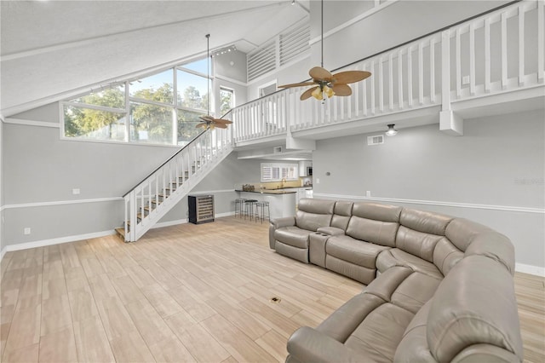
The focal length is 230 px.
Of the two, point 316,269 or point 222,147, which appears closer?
point 316,269

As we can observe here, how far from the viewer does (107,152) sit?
19.4ft

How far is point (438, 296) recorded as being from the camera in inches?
45.2

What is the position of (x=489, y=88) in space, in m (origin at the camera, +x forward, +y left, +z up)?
(3.03, -2.88, 1.24)

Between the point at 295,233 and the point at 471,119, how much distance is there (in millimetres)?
3571

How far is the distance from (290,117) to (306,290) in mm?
3848

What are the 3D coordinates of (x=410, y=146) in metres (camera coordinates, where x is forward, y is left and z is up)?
(4.56, -2.76, 0.71)

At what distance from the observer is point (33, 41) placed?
7.35 ft

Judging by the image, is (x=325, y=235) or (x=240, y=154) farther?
(x=240, y=154)

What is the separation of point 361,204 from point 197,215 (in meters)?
5.05

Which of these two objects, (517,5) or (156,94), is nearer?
(517,5)

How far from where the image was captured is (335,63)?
5.99 m

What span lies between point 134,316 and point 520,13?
587cm

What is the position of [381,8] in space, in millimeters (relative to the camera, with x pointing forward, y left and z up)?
(5109, -2429, 3876)

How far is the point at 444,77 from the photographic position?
133 inches

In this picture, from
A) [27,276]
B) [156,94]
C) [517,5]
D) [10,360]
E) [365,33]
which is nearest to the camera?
[10,360]

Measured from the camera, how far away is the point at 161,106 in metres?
6.92

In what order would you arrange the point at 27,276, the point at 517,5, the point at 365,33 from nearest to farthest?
the point at 517,5
the point at 27,276
the point at 365,33

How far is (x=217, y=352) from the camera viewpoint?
205 cm

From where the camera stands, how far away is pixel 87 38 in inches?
107

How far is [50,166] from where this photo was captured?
5.20 metres

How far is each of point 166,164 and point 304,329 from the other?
580 centimetres

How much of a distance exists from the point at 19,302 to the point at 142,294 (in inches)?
58.5
